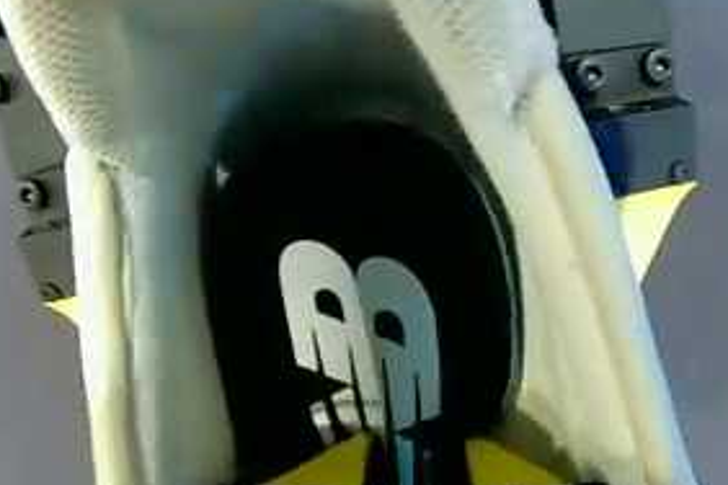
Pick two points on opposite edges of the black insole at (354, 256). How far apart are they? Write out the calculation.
Physical span ≈ 5.9 cm
Endpoints: (328, 124), (390, 436)
Apparent span = √((390 - 328)² + (436 - 124)²) = 318 px
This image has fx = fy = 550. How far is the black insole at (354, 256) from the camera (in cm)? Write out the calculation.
Depth = focal length · physical span / apparent span = 550 · 5.9 / 318 = 10.2 cm
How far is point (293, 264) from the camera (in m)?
0.097
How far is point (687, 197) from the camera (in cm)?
14.3
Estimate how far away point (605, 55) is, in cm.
7.6
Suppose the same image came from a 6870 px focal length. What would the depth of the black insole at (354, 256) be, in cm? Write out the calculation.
Depth = focal length · physical span / apparent span = 6870 · 5.9 / 318 = 127.5 cm
